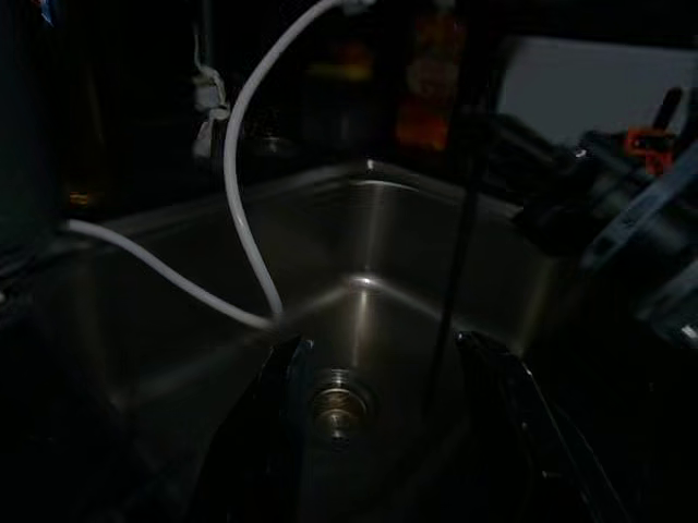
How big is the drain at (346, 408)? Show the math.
True size ≈ 7.5 cm
Opposite edges: (314, 393), (369, 420)
Size in the image = sqrt((369 - 314)^2 + (420 - 393)^2) = 61 px
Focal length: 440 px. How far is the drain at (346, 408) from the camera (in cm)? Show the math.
Distance from the camera = focal length * true size / size in the image = 440 * 7.5 / 61 = 54.1 cm
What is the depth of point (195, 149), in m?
0.500
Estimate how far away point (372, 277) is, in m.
0.712
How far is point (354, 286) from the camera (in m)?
0.707
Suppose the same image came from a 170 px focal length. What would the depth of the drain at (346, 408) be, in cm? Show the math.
Distance from the camera = focal length * true size / size in the image = 170 * 7.5 / 61 = 20.9 cm
